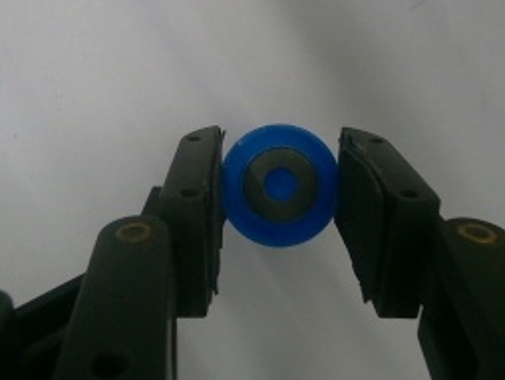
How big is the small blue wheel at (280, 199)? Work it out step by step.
Actual size ≈ 2.5 cm
Opposite edges: (280, 126), (280, 245)
Size in the image = 245 − 126 = 119 px
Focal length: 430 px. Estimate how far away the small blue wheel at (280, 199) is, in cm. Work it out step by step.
Distance = focal length × actual size / size in the image = 430 × 2.5 / 119 = 9.0 cm
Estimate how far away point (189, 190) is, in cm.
7.6
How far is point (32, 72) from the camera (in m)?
0.138
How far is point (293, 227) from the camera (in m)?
0.090
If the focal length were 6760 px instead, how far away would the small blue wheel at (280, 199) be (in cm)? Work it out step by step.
Distance = focal length × actual size / size in the image = 6760 × 2.5 / 119 = 142.0 cm
